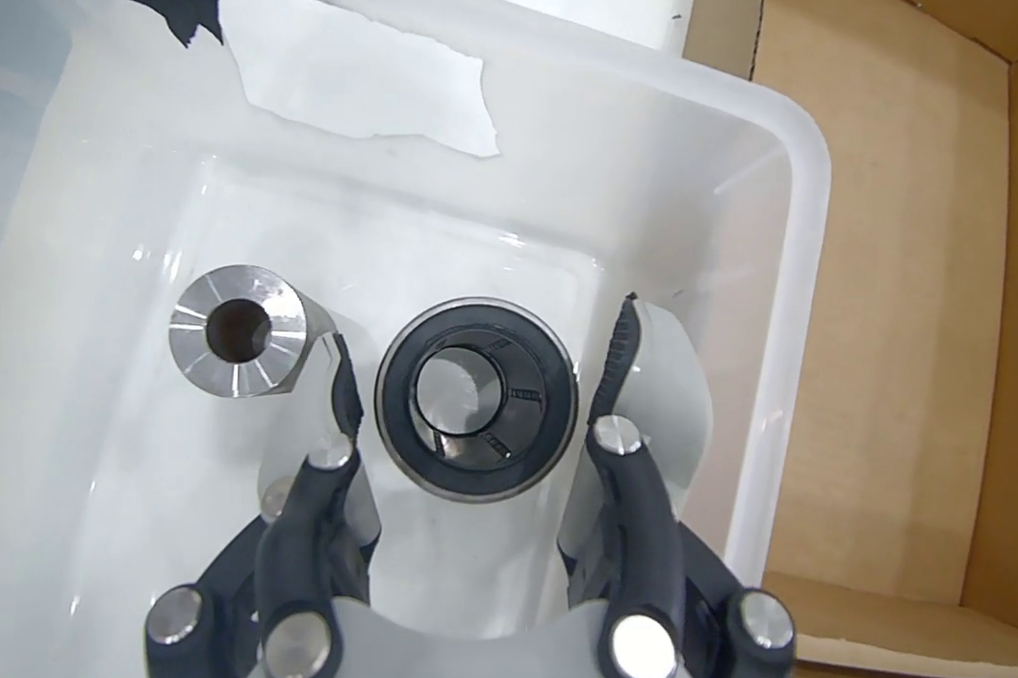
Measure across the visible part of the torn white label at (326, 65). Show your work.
Actual size ≈ 7.2 cm
Endpoints: (222, 33), (489, 116)
Size in pixels = √((489 - 222)² + (116 - 33)²) = 280 px
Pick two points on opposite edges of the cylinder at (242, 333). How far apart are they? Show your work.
Actual size ≈ 3.8 cm
Endpoints: (203, 391), (281, 277)
Size in pixels = √((281 - 203)² + (391 - 277)²) = 138 px
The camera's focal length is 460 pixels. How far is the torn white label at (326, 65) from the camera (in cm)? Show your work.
Depth = focal length × actual size / size in pixels = 460 × 7.2 / 280 = 11.8 cm
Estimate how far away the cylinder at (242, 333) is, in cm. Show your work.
Depth = focal length × actual size / size in pixels = 460 × 3.8 / 138 = 12.7 cm
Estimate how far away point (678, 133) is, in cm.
11.3
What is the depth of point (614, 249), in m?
0.187
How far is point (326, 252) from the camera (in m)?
0.184
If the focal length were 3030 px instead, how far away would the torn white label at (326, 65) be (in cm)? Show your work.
Depth = focal length × actual size / size in pixels = 3030 × 7.2 / 280 = 77.9 cm
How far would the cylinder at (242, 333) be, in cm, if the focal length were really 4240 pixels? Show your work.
Depth = focal length × actual size / size in pixels = 4240 × 3.8 / 138 = 116.8 cm
